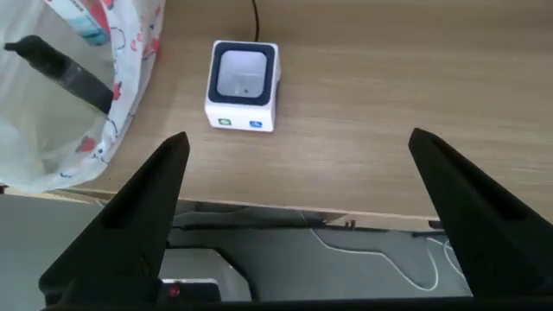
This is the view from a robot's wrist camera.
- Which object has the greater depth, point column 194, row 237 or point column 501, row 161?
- Point column 194, row 237
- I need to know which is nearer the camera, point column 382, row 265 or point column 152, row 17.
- Point column 152, row 17
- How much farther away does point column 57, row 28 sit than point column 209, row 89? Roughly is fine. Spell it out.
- Six centimetres
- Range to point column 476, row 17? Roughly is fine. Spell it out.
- Forty-eight centimetres
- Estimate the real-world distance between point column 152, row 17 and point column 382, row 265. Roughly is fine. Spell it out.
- One hundred four centimetres
